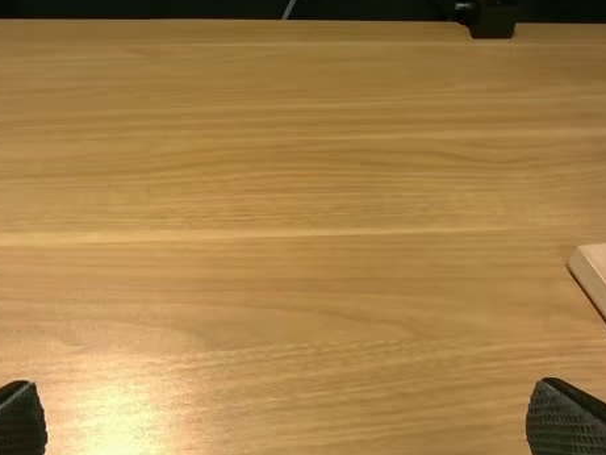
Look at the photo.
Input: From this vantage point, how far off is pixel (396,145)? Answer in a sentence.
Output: It's 39.6 cm away.
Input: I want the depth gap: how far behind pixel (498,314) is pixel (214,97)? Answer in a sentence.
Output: I'd say 16.0 cm.
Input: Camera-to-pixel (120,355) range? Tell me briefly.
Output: Maybe 24.1 cm.
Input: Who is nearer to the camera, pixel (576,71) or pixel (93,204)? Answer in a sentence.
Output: Pixel (93,204) is closer.
